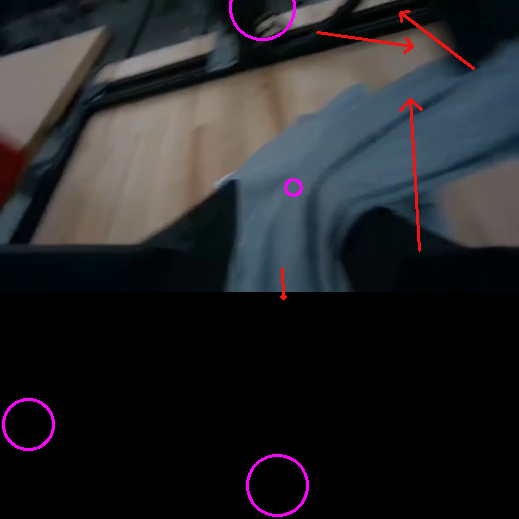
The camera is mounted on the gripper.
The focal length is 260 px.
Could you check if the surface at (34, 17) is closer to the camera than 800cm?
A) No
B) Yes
B
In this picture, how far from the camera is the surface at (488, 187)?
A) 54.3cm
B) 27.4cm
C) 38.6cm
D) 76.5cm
B
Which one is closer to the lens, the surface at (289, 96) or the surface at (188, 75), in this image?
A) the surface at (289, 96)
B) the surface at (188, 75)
A
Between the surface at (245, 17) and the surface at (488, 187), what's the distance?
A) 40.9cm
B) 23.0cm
A
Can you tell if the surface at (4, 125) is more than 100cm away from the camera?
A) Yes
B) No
B
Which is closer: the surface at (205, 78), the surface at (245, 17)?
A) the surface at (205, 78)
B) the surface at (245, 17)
B
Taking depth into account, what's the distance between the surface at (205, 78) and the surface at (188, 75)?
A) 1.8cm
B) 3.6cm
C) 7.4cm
B
